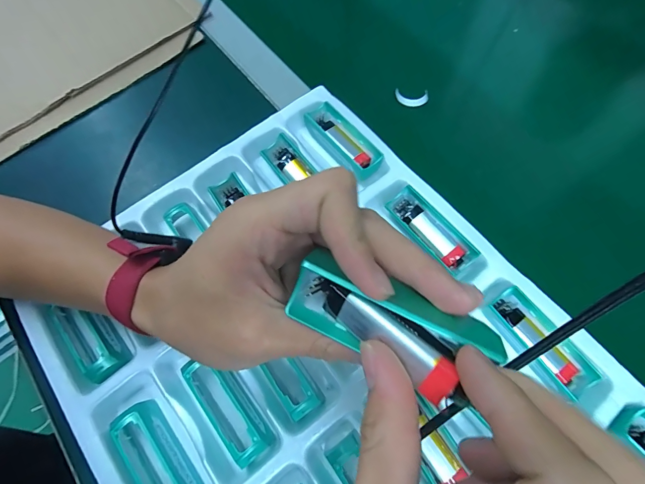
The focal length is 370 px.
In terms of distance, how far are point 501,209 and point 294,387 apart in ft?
3.267

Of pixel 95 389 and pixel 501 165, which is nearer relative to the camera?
pixel 95 389

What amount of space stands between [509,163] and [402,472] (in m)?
1.077

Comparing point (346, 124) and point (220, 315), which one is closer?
point (220, 315)

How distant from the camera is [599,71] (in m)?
0.842

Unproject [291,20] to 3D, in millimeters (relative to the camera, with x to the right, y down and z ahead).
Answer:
(-75, -546, 897)

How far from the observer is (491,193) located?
1068 millimetres

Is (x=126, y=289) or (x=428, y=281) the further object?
(x=126, y=289)

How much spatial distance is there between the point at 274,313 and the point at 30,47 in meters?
0.653

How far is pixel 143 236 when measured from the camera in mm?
190

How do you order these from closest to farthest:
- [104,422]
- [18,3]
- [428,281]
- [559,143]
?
1. [428,281]
2. [104,422]
3. [18,3]
4. [559,143]

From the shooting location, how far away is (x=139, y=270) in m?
0.183

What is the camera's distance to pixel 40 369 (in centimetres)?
27.1

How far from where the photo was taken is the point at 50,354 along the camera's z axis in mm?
269

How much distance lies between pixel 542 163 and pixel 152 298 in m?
1.097

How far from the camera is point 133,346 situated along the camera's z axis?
0.878 ft

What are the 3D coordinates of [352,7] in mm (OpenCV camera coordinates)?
(63, -497, 772)

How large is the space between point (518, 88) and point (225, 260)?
0.989 metres

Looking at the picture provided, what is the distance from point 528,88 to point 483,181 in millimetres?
261

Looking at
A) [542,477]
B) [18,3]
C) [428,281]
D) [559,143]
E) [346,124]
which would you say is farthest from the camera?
[559,143]

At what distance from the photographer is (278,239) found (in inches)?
5.38

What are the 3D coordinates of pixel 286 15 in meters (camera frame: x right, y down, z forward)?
(-0.090, -0.570, 0.917)

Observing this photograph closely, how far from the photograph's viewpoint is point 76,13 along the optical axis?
0.536m
